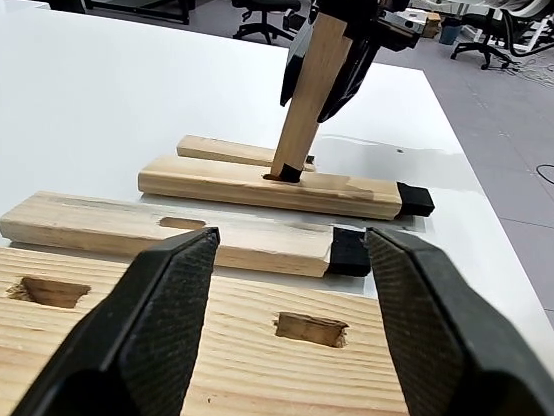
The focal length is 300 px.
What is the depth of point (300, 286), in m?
0.203
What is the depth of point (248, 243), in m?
0.200
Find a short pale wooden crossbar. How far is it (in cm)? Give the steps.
Position in the image: (299, 120)
Endpoints: (288, 179), (336, 19)
Apparent size = √((336 − 288)² + (179 − 19)²) = 167 px
Physical size ≈ 11.6 cm
Distance from the camera = focal length × physical size ÷ apparent size = 300 × 11.6 ÷ 167 = 20.8 cm
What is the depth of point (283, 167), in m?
0.251
